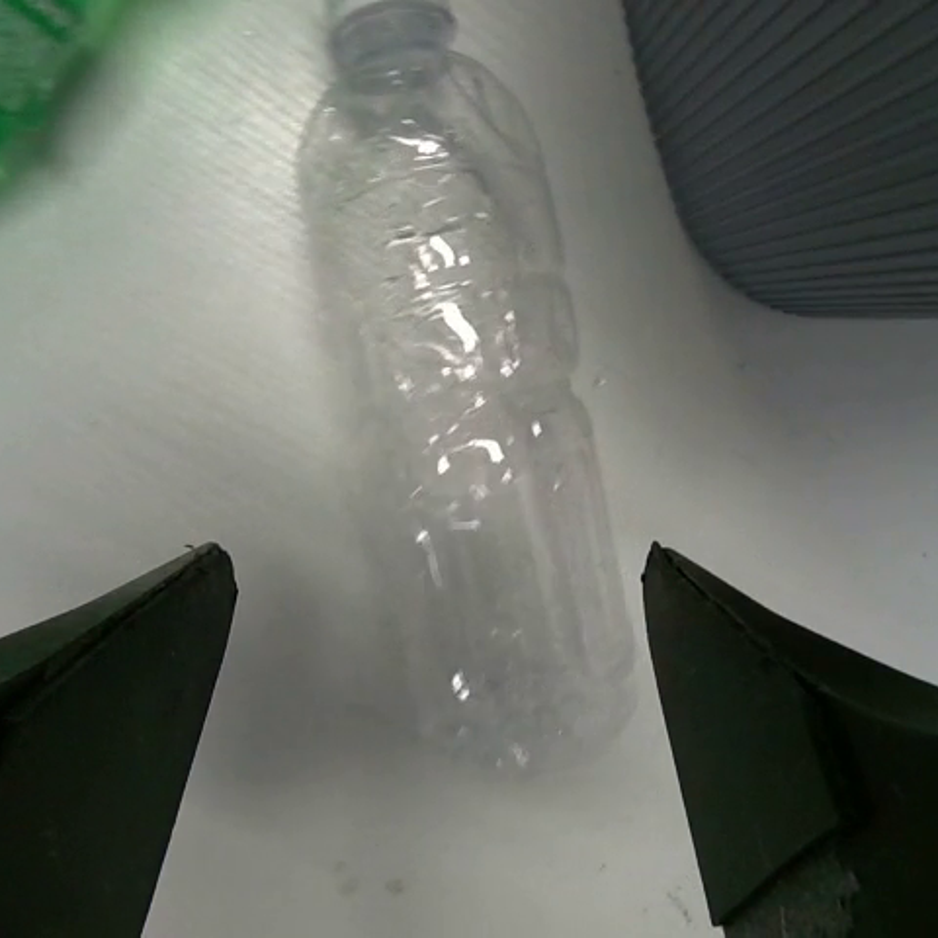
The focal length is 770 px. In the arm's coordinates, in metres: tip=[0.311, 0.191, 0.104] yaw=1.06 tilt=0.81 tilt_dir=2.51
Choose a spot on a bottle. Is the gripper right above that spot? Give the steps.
Bottle: at (423, 180)
Spot straight below the gripper: (411, 508)
Offset right in the picture ≈ 0.003 m
Offset up in the picture ≈ 0.098 m
Picture right, in the arm's axes = (cos(yaw), sin(yaw)) = (cos(1.06), sin(1.06)) = (0.489, 0.872)
Picture up, in the arm's axes = (-sin(yaw), cos(yaw)) = (-0.872, 0.489)
Move = offset right × picture right + offset up × picture up = 0.003 × (0.489, 0.872) + 0.098 × (-0.872, 0.489) = (-0.084, 0.051) m
Goal = tip + move = (0.311, 0.191) + (-0.084, 0.051) = (0.227, 0.242) m
Distance to move = √((-0.084)² + 0.051²) = 0.098 m
Lined up (within 0.02 m)? 0.098 ≥ 0.02, so no
